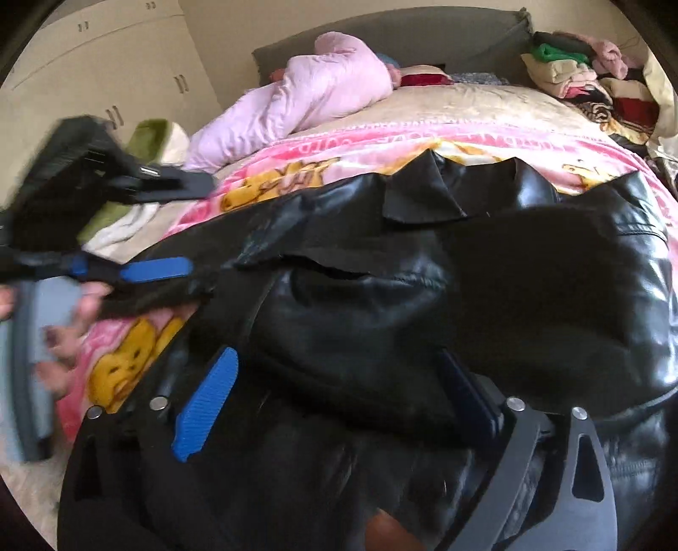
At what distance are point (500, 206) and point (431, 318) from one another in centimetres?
13.5

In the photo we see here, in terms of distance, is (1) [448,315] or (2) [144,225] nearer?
(1) [448,315]

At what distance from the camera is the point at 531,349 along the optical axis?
119 millimetres

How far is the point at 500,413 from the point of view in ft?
0.20

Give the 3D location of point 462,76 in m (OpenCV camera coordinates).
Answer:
(0.785, -1.269, 1.119)

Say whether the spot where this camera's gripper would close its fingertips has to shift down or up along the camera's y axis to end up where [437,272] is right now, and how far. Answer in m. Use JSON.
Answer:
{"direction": "up", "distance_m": 0.041}

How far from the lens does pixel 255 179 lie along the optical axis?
46.4 centimetres

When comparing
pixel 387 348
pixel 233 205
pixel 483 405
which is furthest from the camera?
pixel 233 205

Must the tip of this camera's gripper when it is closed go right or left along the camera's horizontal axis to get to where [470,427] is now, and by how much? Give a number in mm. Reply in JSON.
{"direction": "right", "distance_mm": 46}

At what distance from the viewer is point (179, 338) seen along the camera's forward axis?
0.657 ft

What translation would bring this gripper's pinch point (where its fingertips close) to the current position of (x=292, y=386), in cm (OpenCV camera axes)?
(-2.9, 3.2, 2.3)

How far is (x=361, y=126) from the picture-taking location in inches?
22.47

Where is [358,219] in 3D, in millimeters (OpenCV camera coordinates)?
(22, -58, 256)

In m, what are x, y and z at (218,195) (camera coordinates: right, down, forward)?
(-0.237, -0.165, 0.461)

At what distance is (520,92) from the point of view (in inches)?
31.19

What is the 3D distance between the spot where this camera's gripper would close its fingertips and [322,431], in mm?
51

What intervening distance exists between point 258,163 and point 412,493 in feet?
1.94

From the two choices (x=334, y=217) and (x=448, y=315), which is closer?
(x=448, y=315)

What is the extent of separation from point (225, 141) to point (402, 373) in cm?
81.5

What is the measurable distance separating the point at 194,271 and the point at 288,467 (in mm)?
218

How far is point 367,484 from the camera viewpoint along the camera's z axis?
0.331 ft

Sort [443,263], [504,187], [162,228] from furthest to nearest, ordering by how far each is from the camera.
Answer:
1. [162,228]
2. [504,187]
3. [443,263]

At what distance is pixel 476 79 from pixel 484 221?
5.340 ft

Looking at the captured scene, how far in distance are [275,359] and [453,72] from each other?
6.271ft

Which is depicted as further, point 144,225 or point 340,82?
point 340,82

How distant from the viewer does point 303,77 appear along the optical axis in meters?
0.67

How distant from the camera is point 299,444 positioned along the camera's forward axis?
0.406ft
